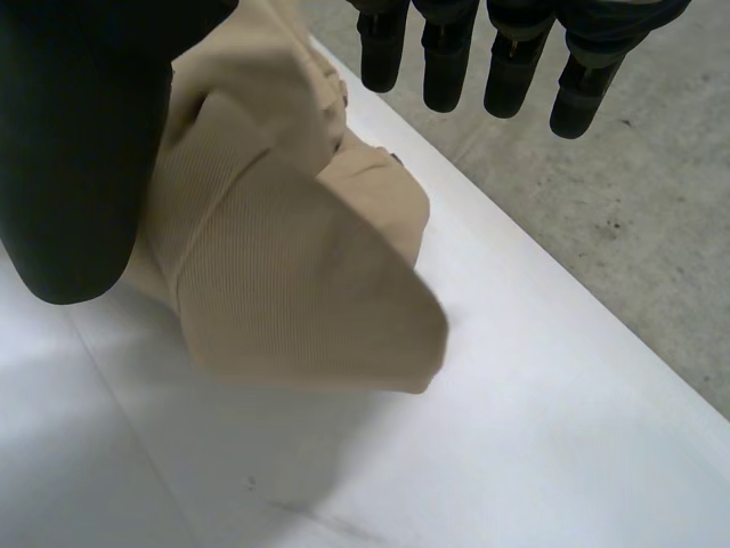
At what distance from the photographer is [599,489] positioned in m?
0.23

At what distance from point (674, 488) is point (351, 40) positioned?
0.68 m

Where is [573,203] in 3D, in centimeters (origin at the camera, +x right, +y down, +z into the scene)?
(26.3, -8.2, 55.4)

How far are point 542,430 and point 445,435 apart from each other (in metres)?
0.08

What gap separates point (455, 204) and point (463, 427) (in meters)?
0.33

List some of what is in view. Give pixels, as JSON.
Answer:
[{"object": "beige garment", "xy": [286, 275]}]

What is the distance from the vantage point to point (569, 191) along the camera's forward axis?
554 millimetres

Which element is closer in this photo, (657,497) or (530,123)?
(657,497)

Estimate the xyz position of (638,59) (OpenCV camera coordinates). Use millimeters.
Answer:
(308, -234, 495)

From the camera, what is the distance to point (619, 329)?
1.680ft

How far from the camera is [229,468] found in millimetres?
137

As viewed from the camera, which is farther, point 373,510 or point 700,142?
point 700,142

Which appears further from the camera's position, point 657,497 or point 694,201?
point 694,201

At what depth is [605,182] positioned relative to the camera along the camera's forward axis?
0.53m

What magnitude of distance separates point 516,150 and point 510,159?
0.044 ft

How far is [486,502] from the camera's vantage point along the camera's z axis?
18.3 cm

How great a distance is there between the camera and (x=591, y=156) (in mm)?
535

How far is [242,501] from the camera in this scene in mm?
130
